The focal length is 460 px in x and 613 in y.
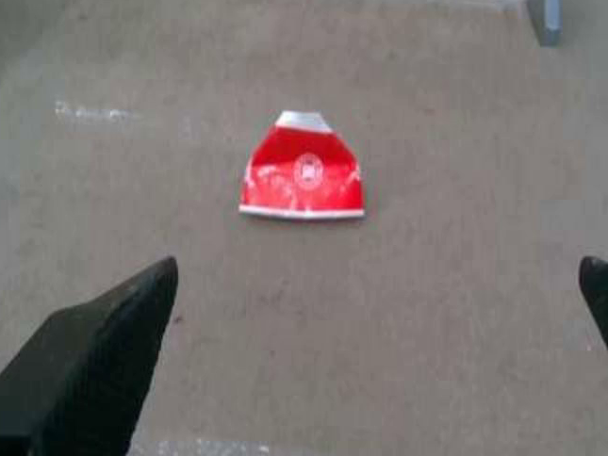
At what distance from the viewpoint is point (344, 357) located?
18.68 inches

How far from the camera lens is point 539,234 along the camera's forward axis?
0.562 m

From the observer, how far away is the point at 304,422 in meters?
0.435

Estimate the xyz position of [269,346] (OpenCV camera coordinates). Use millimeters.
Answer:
(-36, 95, 488)

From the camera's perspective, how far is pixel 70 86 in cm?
81.9

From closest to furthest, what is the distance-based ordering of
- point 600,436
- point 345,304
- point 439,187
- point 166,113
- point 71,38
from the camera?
point 600,436 → point 345,304 → point 439,187 → point 166,113 → point 71,38

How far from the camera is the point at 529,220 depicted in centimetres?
57.6

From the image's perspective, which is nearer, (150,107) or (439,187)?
(439,187)

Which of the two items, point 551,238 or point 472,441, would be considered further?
point 551,238

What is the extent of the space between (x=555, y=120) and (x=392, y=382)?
46.5 centimetres

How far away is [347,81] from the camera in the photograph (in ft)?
2.596

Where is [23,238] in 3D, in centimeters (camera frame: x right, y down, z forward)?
(-35.1, 1.1, 60.2)

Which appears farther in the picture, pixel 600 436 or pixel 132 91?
pixel 132 91

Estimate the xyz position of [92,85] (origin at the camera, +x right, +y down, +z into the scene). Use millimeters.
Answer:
(-355, -180, 817)

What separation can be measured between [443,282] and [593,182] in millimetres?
275

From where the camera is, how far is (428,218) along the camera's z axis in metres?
0.588

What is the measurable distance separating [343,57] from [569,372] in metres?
0.558

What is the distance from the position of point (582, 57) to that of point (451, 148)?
0.352 metres

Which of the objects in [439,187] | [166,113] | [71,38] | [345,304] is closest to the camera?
[345,304]

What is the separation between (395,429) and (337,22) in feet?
2.189

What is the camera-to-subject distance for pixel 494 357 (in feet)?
1.515

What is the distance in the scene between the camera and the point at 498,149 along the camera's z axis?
0.666m

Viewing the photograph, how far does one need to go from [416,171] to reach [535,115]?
0.234 m
